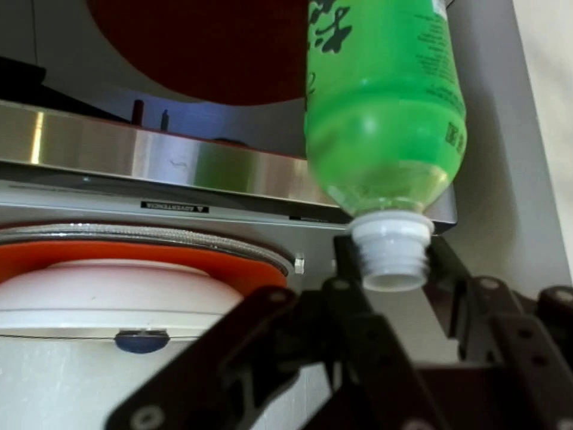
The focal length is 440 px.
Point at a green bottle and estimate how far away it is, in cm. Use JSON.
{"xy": [387, 108], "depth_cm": 15.3}
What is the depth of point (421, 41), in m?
0.163
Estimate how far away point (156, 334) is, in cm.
44.3
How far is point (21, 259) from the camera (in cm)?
40.9
